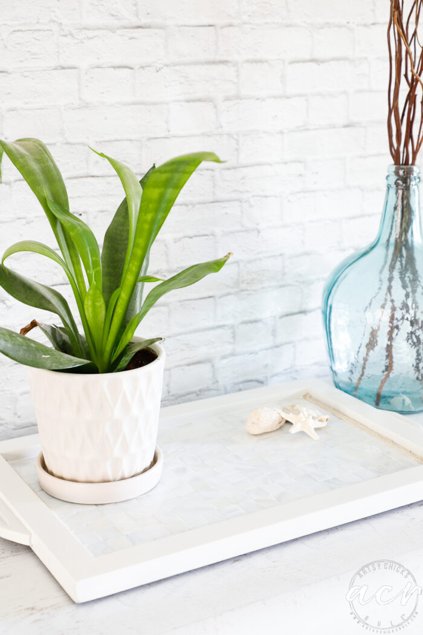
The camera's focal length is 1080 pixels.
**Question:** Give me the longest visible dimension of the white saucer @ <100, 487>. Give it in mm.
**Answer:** Probably 121 mm.

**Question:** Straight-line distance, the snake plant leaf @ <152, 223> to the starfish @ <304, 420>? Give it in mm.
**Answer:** I get 373 mm.

